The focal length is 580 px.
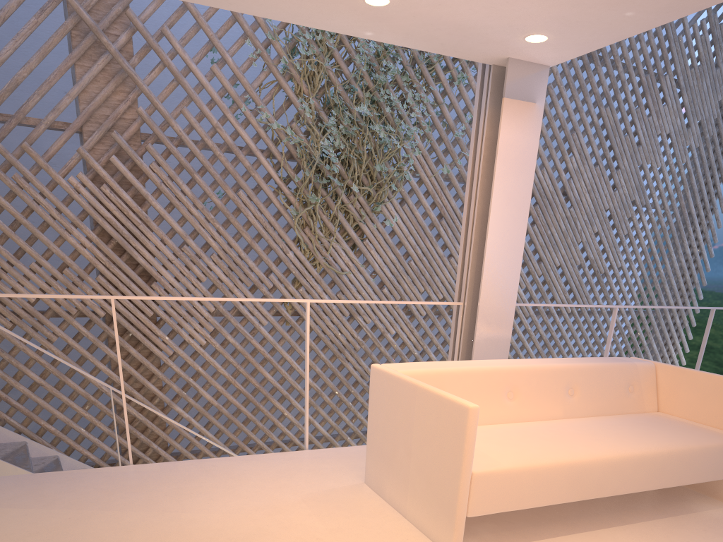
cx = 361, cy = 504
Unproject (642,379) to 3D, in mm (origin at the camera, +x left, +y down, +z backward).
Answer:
(-890, -396, -1838)

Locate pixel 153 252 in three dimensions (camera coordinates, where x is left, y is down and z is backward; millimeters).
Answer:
(1002, -1215, -2798)

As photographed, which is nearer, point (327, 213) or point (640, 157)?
point (327, 213)

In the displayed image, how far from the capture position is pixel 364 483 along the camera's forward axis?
1.72 metres

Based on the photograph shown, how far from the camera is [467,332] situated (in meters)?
2.05

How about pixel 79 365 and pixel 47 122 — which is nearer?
pixel 47 122

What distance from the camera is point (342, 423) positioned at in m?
5.22

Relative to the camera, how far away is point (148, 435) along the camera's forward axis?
316 cm

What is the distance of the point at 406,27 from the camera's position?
4.90 ft

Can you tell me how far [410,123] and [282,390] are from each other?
1615 millimetres

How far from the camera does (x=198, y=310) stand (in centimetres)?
300

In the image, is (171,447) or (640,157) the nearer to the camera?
(171,447)

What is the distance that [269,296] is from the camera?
315 centimetres

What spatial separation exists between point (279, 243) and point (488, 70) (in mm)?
1555

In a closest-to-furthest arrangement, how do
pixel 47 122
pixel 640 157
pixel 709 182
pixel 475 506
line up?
pixel 475 506 → pixel 47 122 → pixel 640 157 → pixel 709 182

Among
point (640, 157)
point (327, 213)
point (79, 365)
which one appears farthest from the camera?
point (640, 157)

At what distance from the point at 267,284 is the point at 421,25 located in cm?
177

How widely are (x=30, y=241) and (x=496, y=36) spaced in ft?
6.94

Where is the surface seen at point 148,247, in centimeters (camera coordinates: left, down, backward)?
(102, -123, -278)

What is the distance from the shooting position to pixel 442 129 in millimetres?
3293

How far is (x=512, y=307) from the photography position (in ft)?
6.55

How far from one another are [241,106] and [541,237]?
2140 millimetres

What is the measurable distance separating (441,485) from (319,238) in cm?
237
